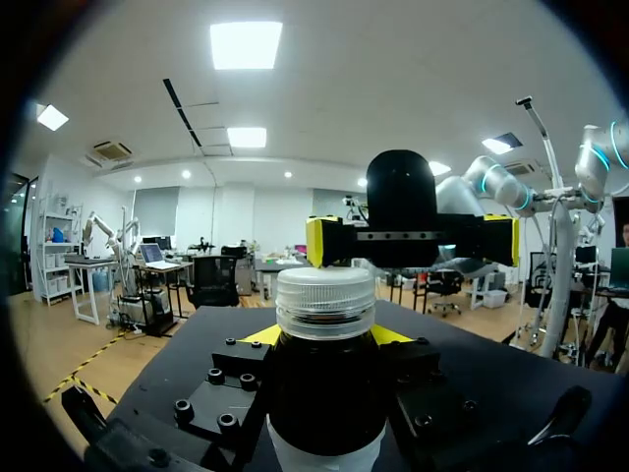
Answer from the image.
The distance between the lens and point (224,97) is 1.4 meters.
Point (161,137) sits 1.7 meters from the camera.
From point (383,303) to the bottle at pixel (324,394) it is 0.7 meters.
